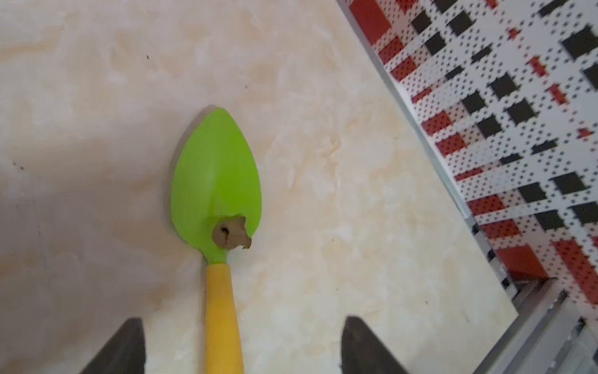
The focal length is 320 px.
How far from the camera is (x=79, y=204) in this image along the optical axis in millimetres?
196

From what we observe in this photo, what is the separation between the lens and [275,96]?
30.4cm

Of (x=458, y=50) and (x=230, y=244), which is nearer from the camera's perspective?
(x=230, y=244)

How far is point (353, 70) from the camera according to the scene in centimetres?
36.7

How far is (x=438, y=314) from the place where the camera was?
1.069ft

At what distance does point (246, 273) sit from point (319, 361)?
79 mm

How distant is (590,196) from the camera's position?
37.2 cm

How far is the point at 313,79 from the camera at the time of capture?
0.334 meters

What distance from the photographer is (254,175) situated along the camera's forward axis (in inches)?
10.12

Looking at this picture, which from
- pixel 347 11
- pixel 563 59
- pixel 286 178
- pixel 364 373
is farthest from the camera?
pixel 347 11

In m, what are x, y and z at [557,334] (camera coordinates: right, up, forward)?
(0.249, -0.134, 0.388)

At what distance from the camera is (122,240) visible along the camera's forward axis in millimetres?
205

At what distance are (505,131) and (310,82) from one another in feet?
0.745

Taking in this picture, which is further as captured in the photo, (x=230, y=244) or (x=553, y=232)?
(x=553, y=232)

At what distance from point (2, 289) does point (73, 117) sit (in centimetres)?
11.1

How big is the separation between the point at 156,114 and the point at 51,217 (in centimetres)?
10.1

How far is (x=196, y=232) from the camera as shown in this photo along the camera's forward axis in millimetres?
228

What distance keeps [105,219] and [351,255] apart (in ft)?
0.655

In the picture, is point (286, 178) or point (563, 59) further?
point (563, 59)

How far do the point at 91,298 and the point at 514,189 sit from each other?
0.439 meters

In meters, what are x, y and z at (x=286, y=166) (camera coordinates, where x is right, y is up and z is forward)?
(-0.013, 0.018, 0.288)

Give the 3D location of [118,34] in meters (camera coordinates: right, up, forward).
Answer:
(-0.152, 0.120, 0.240)

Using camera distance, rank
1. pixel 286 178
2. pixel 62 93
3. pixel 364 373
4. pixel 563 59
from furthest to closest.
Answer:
1. pixel 563 59
2. pixel 286 178
3. pixel 62 93
4. pixel 364 373
